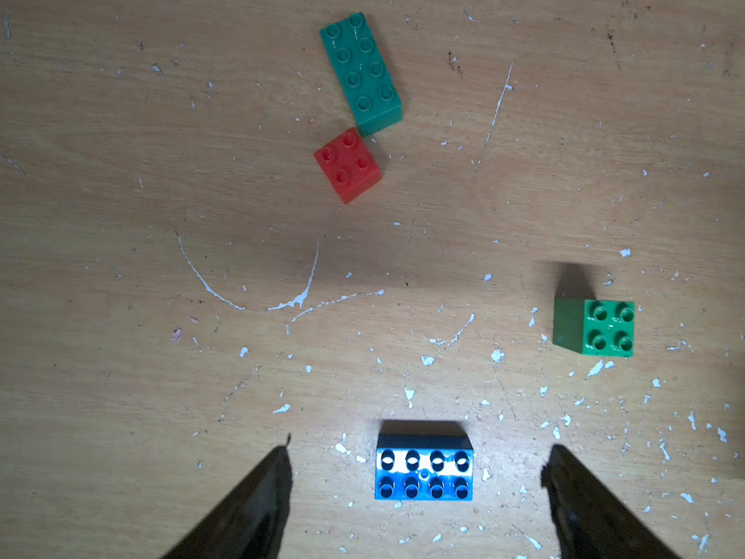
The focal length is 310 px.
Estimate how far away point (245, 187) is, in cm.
21.8
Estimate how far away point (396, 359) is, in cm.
22.3
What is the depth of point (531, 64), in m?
0.225
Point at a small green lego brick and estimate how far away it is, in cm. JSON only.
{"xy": [359, 64], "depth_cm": 20.5}
